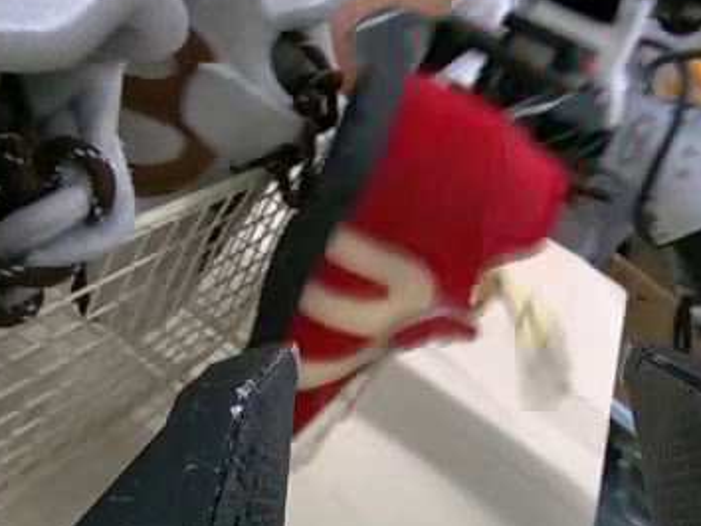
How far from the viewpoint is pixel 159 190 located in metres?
0.236

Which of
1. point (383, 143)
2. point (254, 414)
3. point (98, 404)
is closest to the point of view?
point (254, 414)

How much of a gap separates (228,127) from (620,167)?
9.78 inches

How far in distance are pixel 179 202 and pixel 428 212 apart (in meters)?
0.066

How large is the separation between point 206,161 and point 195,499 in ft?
0.586

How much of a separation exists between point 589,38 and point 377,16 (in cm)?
16.1

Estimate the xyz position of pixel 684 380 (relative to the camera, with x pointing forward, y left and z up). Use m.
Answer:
(0.084, -0.037, -0.013)

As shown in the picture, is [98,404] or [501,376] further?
[501,376]

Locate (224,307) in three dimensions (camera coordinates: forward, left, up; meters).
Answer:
(0.331, 0.052, -0.019)

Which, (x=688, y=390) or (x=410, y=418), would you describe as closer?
(x=688, y=390)

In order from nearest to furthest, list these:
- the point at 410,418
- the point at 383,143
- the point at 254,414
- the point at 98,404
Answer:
1. the point at 254,414
2. the point at 383,143
3. the point at 98,404
4. the point at 410,418

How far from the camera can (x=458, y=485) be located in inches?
16.23

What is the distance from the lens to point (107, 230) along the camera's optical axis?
15.5 cm

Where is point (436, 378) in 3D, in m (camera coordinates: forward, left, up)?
(0.480, -0.054, -0.072)

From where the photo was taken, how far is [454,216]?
213mm

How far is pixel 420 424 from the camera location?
437 millimetres

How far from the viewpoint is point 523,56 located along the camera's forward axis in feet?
1.063

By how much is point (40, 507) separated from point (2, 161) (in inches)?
6.99

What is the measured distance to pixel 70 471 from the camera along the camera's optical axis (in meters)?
0.300

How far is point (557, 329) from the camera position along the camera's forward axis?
24.61 inches

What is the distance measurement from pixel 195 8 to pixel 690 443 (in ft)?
0.593

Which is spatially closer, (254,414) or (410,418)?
(254,414)

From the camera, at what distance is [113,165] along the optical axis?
0.519 feet
